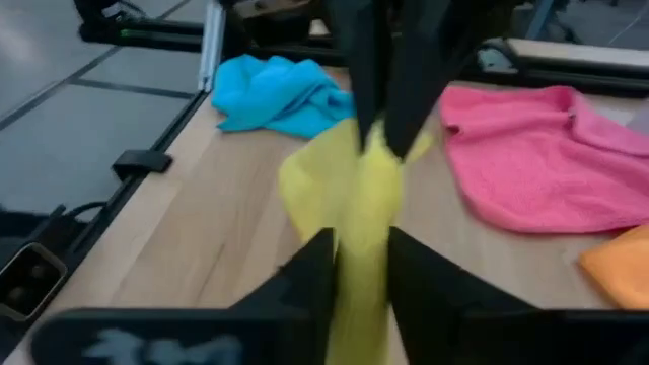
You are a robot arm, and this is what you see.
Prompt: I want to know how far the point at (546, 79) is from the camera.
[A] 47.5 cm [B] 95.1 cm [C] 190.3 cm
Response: A

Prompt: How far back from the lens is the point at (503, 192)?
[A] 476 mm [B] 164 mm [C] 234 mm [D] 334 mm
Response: D

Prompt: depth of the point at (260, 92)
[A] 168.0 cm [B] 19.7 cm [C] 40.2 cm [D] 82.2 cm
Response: C

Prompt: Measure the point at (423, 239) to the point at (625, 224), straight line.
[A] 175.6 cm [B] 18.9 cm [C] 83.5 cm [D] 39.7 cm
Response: B

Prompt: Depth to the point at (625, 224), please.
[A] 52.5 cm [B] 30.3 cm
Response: B

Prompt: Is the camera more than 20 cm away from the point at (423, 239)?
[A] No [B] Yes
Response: B

